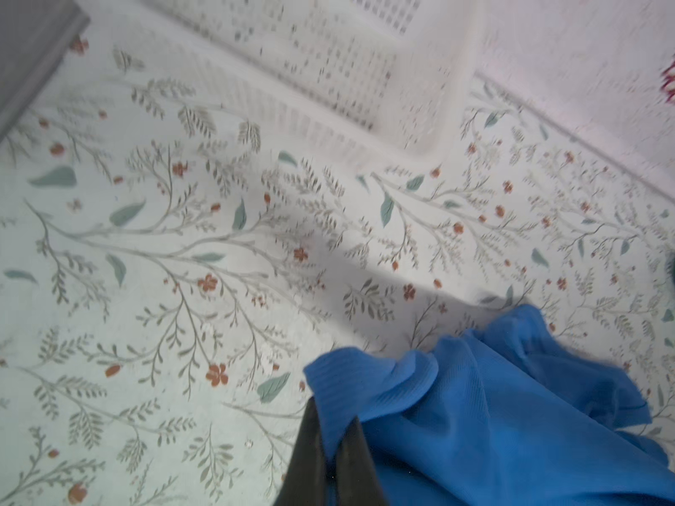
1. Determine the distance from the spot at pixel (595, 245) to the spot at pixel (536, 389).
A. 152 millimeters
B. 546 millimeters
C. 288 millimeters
C
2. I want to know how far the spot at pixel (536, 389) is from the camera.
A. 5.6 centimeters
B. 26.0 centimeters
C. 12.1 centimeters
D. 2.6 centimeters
B
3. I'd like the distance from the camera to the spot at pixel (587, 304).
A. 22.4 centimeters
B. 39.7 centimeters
B
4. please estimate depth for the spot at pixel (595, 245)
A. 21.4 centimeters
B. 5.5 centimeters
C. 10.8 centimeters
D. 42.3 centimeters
D
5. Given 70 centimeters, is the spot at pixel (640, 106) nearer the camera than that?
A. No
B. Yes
B
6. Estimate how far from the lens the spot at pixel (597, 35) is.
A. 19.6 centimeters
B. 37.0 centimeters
B
